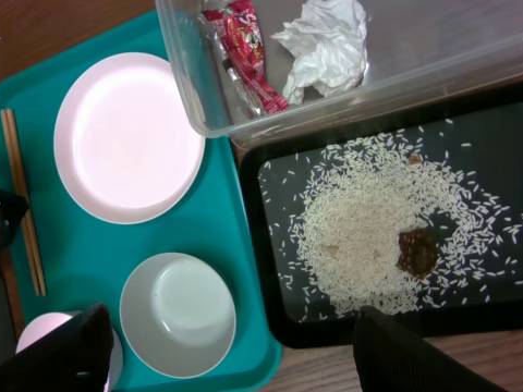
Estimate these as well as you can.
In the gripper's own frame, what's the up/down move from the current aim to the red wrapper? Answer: Up 8.2 cm.
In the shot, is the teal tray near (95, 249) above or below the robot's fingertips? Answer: Above.
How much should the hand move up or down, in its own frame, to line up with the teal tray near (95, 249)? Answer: Down 16.2 cm.
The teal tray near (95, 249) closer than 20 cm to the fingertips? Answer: No.
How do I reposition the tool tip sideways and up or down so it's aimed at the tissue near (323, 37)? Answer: Right 7.6 cm, up 6.8 cm.
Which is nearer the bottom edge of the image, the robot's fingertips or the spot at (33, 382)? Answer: The spot at (33, 382).
